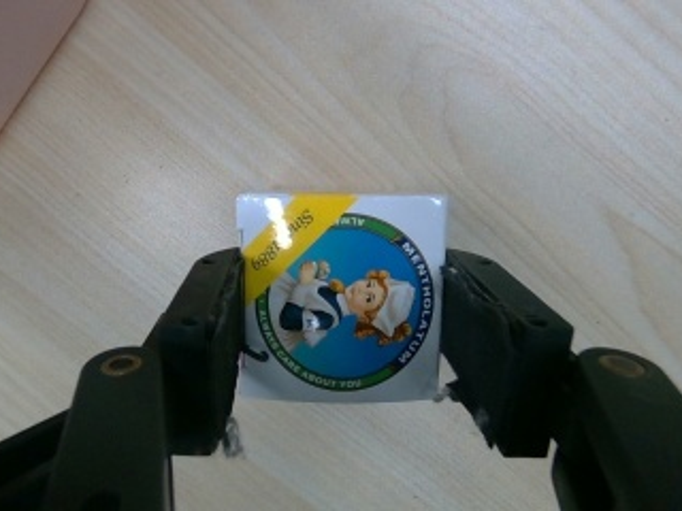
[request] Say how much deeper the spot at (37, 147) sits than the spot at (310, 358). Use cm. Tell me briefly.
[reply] My estimate is 6.0 cm.
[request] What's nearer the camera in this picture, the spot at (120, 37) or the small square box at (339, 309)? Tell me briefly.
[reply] the small square box at (339, 309)
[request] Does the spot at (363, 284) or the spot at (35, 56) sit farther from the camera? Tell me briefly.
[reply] My answer is the spot at (35, 56).
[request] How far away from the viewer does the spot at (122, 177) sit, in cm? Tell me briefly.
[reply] Estimated at 15.3 cm.
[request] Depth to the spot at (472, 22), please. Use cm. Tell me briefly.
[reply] It's about 15.0 cm away.
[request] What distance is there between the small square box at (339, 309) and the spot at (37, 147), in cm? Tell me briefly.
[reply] Somewhere around 12.8 cm.
